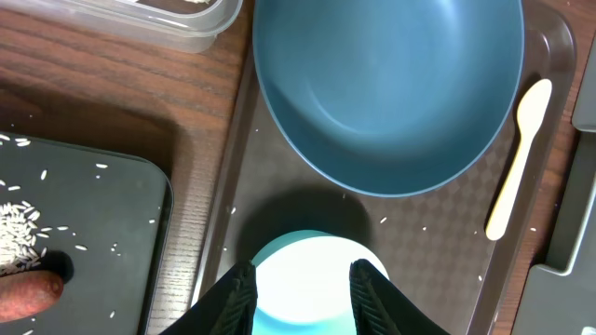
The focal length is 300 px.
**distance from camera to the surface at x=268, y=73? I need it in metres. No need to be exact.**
0.20 metres

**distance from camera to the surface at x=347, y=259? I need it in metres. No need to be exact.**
0.24 metres

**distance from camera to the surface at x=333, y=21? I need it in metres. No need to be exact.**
0.23 metres

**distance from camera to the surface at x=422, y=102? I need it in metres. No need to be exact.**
0.26 metres

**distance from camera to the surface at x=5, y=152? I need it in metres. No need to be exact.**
0.19 metres

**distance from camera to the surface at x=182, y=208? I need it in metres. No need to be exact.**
0.22 metres

